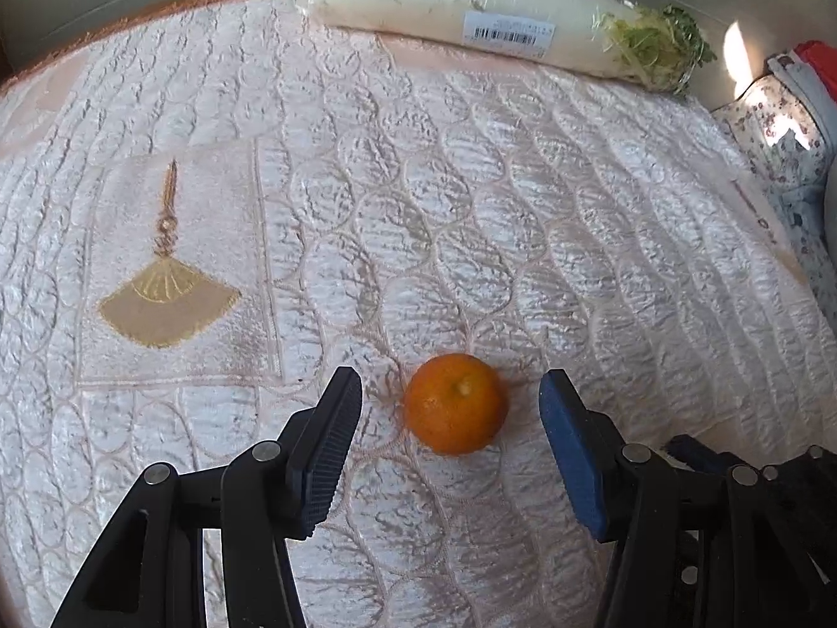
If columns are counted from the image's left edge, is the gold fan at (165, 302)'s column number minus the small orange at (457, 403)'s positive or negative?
Negative
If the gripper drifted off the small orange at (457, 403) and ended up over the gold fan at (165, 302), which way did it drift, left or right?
Left
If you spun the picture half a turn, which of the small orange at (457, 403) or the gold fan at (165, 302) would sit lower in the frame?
The gold fan
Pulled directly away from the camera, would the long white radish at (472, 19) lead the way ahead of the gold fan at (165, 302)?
Yes
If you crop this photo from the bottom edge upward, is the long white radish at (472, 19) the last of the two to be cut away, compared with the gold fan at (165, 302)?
Yes
